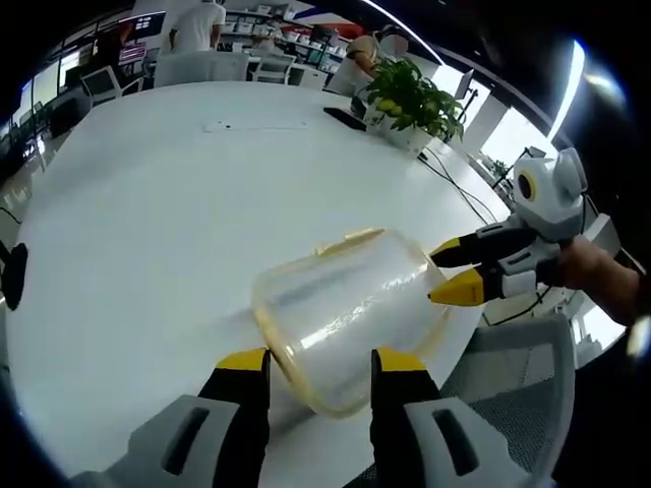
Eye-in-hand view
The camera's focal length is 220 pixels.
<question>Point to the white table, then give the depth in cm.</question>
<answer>(x=153, y=203), 20.6 cm</answer>
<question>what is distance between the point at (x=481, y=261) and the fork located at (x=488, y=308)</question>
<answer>Not in the image.</answer>
